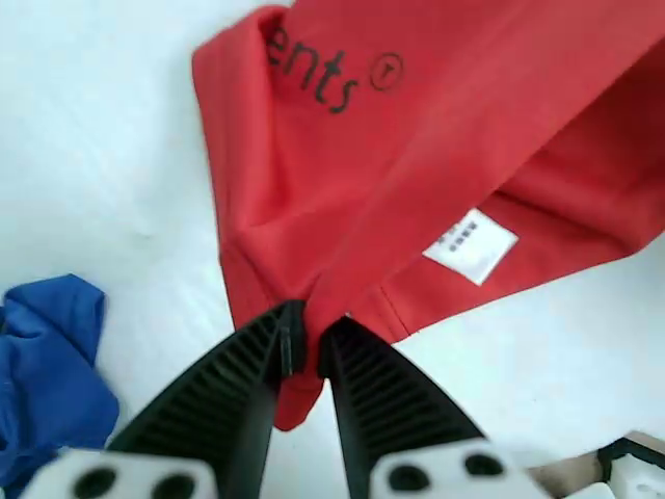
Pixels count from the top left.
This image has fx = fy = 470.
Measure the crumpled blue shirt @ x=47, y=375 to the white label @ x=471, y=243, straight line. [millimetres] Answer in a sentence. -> Between the crumpled blue shirt @ x=47, y=375 and the white label @ x=471, y=243, the distance is 199 mm.
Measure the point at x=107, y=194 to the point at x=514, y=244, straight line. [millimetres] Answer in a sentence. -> Between the point at x=107, y=194 and the point at x=514, y=244, the distance is 184 mm.
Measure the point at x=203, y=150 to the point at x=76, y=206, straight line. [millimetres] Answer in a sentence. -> Between the point at x=203, y=150 and the point at x=76, y=206, the distance is 67 mm.
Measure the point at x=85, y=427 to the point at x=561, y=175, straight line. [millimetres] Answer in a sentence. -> Between the point at x=85, y=427 and the point at x=561, y=175, the distance is 240 mm.
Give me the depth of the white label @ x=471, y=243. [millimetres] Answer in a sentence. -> The depth of the white label @ x=471, y=243 is 205 mm.
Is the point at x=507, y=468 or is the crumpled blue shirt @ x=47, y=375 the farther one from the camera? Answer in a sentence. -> Ranking the point at x=507, y=468 and the crumpled blue shirt @ x=47, y=375 by depth, the farther comes out as the crumpled blue shirt @ x=47, y=375.
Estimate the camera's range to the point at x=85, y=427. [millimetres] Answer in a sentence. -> Relative to the camera, the point at x=85, y=427 sits at a depth of 222 mm.
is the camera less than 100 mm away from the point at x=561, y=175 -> no
